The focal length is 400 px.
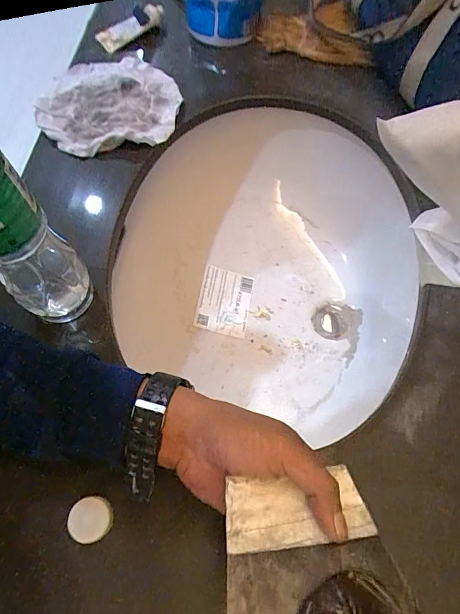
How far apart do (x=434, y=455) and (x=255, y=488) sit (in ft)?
0.58

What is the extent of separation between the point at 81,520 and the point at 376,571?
213 mm

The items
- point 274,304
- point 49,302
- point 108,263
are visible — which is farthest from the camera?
point 274,304

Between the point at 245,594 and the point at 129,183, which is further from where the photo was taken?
the point at 129,183

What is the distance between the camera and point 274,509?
244mm

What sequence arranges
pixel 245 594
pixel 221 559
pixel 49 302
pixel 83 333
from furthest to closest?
1. pixel 83 333
2. pixel 49 302
3. pixel 221 559
4. pixel 245 594

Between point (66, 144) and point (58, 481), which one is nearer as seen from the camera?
point (58, 481)

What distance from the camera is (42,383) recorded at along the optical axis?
31.5 centimetres

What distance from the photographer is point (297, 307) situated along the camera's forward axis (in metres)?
0.60

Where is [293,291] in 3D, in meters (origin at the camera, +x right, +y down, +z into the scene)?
(0.095, -0.024, 0.603)

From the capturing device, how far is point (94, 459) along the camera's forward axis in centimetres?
31.8

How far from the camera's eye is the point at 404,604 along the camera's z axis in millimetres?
219

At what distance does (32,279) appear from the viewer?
0.32 metres

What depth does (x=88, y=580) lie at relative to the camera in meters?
0.30

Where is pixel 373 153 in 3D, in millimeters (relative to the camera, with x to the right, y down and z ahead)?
(178, -191, 496)

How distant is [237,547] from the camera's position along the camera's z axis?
0.23 m

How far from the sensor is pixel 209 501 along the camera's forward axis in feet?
0.92

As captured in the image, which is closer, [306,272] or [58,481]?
[58,481]

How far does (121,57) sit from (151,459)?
1.701ft

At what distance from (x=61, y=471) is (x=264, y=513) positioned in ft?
0.57

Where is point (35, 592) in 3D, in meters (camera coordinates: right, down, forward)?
(-0.145, 0.212, 0.296)

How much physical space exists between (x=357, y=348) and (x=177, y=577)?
0.37m

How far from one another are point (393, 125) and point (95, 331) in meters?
0.30
